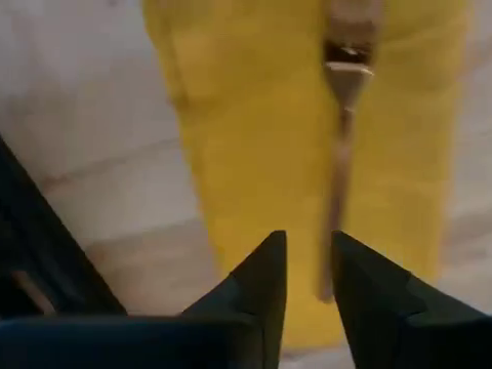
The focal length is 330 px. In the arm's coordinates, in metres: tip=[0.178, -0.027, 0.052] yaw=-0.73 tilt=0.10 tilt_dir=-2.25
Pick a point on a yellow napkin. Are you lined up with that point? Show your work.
Yellow napkin: at (238, 46)
Going straight down, the gripper lands at: (295, 169)
Error right in the image ≈ -0.026 m
Error up in the image ≈ 0.059 m
Image right, in the arm's axes = (cos(yaw), sin(yaw)) = (cos(-0.73), sin(-0.73)) = (0.745, -0.667)
Image up, in the arm's axes = (-sin(yaw), cos(yaw)) = (0.667, 0.745)
Move = error right * image right + error up * image up = -0.026 * (0.745, -0.667) + 0.059 * (0.667, 0.745) = (0.020, 0.061) m
Goal = tip + move = (0.178, -0.027) + (0.020, 0.061) = (0.198, 0.034) m
Length of the move = sqrt(0.020^2 + 0.061^2) = 0.064 m
Lined up (within 0.02 m)? 0.064 >= 0.02, so no
